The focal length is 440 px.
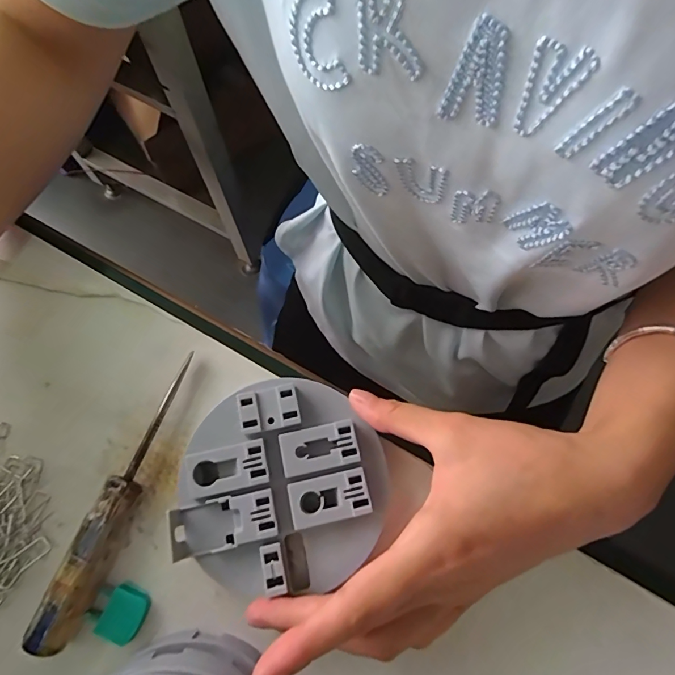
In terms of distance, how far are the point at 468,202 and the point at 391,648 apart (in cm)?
19.0

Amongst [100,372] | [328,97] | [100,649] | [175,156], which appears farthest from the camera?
[175,156]

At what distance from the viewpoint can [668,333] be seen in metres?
0.23

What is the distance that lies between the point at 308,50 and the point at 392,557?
0.20m

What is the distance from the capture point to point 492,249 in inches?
8.32

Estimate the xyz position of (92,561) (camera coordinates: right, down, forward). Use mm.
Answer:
(-114, 104, 206)

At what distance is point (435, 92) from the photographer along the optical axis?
158 mm

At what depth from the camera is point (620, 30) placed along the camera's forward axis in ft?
0.41

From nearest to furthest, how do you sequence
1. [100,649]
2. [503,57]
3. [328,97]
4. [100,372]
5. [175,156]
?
[503,57] < [328,97] < [100,649] < [100,372] < [175,156]

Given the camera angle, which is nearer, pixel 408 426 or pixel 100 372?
pixel 408 426

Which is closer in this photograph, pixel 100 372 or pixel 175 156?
pixel 100 372

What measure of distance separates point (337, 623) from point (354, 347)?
0.27 m

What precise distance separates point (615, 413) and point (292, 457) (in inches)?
5.96

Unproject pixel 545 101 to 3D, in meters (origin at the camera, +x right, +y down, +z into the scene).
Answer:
(0.068, -0.077, 0.145)

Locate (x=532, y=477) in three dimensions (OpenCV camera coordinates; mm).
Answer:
(79, 57, 178)

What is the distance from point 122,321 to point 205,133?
0.49 meters

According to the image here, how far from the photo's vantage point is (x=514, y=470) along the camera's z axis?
180 mm

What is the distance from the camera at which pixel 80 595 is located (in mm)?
203

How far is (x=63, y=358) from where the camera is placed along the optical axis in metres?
0.26

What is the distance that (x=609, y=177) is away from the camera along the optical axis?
0.15 meters

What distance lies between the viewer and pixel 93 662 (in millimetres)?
207

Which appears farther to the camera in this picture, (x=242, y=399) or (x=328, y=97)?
(x=242, y=399)

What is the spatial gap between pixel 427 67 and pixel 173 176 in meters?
1.00
